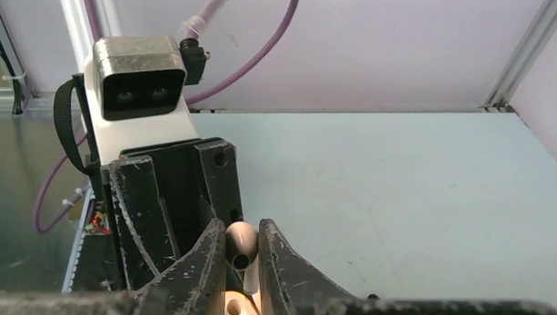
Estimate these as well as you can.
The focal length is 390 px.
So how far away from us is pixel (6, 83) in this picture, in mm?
776
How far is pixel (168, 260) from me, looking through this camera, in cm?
18.9
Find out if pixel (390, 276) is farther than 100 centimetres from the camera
nope
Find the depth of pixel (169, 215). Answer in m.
0.215
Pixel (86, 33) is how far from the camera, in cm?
32.5
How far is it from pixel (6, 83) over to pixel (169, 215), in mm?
779
